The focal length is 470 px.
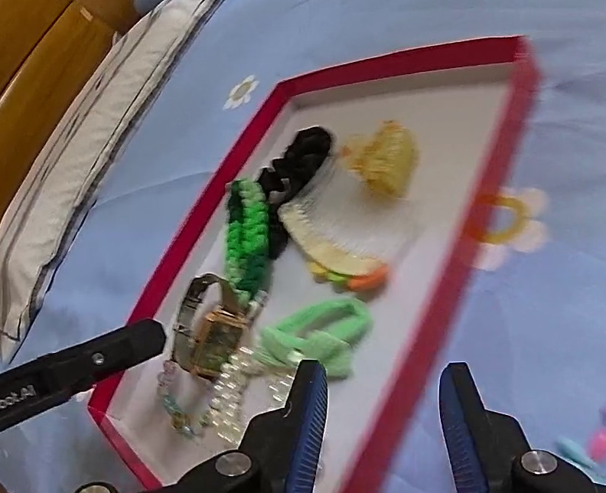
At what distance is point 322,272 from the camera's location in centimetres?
24.1

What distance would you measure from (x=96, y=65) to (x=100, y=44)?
0.06 metres

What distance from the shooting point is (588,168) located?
0.18 meters

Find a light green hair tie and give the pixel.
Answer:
[319, 331]

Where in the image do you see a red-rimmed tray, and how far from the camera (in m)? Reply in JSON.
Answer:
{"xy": [427, 308], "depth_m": 0.165}

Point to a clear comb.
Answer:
[356,217]

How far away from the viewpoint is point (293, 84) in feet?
1.18

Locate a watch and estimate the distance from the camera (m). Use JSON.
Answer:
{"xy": [211, 340], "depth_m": 0.241}

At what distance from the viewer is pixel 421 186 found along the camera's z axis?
0.775 feet

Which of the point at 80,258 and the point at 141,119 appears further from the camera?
the point at 141,119

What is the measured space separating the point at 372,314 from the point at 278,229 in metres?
0.09

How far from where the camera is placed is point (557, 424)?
134 mm

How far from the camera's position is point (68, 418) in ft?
1.14

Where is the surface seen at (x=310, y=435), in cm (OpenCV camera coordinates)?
(0.1, 3.9, 9.3)

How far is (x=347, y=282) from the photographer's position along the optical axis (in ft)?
0.74

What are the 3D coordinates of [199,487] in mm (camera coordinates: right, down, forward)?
(-19, 41, 73)

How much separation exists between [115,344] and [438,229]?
15.6 centimetres

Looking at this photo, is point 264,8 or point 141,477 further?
point 264,8

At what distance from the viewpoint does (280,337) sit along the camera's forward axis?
0.20 m

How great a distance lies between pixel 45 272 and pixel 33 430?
0.25 metres

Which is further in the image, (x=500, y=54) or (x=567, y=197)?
(x=500, y=54)
